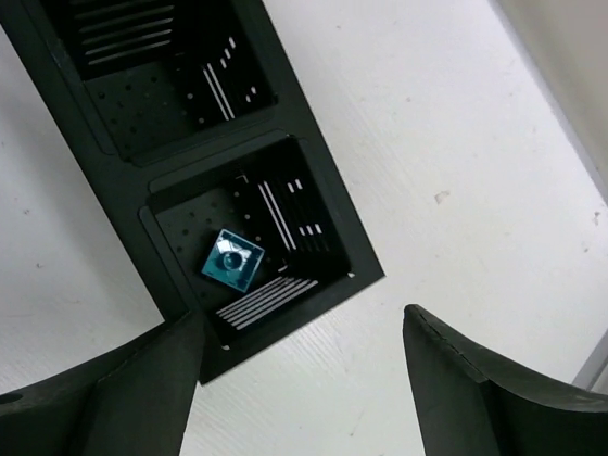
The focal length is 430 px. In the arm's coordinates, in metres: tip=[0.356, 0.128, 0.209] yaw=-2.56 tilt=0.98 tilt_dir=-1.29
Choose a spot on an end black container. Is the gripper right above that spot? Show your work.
End black container: pixel (175, 100)
Spot straight below the gripper: (217, 299)
Gap right in the picture ≈ -0.028 m
Gap up in the picture ≈ 0.136 m
Picture right, in the arm's axes = (cos(yaw), sin(yaw)) = (cos(-2.56), sin(-2.56)) = (-0.836, -0.549)
Picture up, in the arm's axes = (-sin(yaw), cos(yaw)) = (0.549, -0.836)
Move = gap right × picture right + gap up × picture up = -0.028 × (-0.836, -0.549) + 0.136 × (0.549, -0.836) = (0.098, -0.098) m
New position = tip + move = (0.356, 0.128) + (0.098, -0.098) = (0.454, 0.030) m
Length of the move = √(0.098² + (-0.098)²) = 0.139 m
Lined up (within 0.02 m)? 0.139 ≥ 0.02, so no
